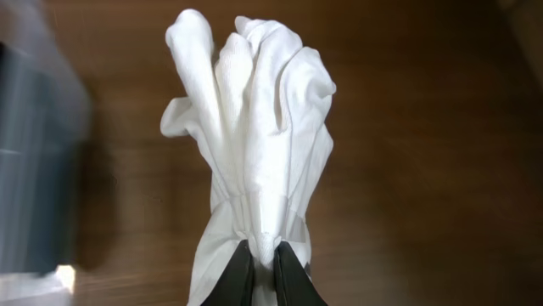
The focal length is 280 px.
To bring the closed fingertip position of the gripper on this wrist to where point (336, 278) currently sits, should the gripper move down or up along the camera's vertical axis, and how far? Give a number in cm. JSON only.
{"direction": "down", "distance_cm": 10.9}

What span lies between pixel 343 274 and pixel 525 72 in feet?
1.529

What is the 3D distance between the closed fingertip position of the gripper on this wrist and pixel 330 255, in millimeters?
251

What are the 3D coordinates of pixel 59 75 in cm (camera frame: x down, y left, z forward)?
(-9.7, 26.5, 34.5)

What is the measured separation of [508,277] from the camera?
1.111 feet

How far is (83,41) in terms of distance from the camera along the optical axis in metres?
0.370

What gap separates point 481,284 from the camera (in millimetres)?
332

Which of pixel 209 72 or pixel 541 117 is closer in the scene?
pixel 209 72

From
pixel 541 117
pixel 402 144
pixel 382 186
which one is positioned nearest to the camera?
pixel 382 186

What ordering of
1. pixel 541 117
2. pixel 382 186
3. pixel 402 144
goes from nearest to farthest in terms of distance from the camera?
pixel 382 186, pixel 402 144, pixel 541 117

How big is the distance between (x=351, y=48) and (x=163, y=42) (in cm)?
28.0

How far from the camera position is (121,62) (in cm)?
36.7

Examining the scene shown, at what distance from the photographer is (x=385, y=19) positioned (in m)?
0.457

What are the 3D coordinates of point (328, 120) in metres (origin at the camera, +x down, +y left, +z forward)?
(-0.043, -0.082, 0.378)

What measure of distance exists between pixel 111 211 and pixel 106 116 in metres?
0.119

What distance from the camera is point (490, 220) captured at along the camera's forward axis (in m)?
0.361

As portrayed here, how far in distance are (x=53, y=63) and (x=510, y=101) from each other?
26.31 inches

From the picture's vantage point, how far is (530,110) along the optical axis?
0.434 meters

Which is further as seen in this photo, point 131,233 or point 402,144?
point 402,144

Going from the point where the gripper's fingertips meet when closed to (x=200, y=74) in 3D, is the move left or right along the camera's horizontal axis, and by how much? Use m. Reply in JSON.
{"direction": "left", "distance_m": 0.031}

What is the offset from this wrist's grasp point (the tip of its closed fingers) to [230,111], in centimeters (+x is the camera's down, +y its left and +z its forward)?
(-5.2, 1.7, 2.5)

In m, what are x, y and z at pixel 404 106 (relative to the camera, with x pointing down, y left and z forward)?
(-0.067, -0.199, 0.403)

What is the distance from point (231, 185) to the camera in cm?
10.8

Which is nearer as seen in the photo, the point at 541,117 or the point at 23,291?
the point at 23,291

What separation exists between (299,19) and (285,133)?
380mm

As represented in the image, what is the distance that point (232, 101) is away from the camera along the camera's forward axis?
12.0 cm

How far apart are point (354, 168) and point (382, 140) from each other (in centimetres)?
6.2
